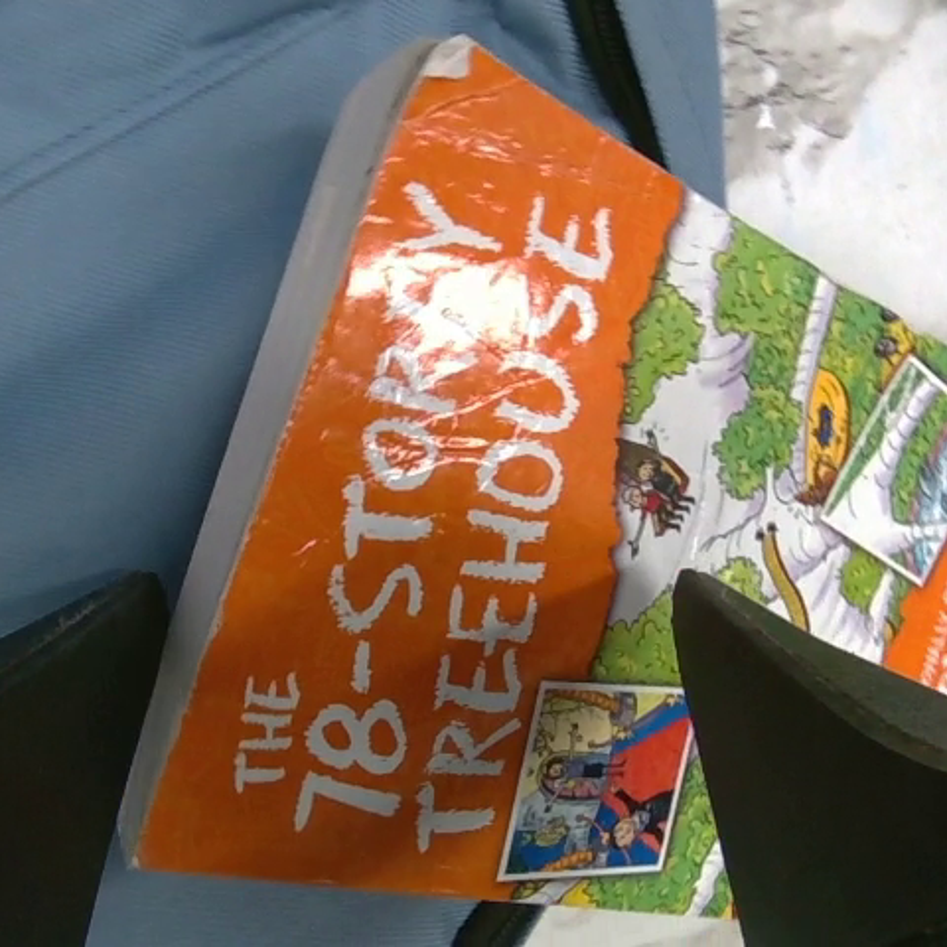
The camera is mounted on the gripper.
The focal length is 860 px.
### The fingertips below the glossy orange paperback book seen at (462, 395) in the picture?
yes

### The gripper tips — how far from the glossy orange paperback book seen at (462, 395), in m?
0.038

